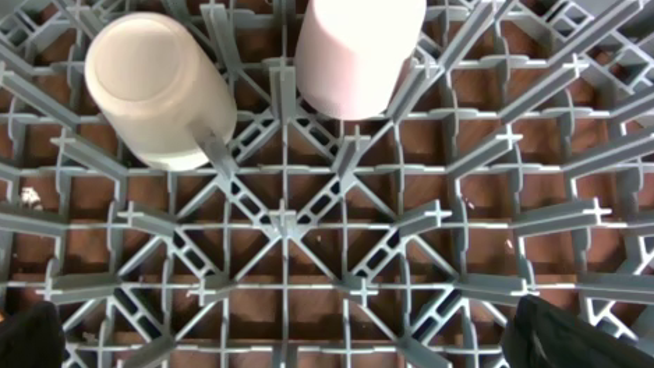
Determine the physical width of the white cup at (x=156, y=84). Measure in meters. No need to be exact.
0.06 meters.

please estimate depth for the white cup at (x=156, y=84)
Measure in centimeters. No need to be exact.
22 centimeters.

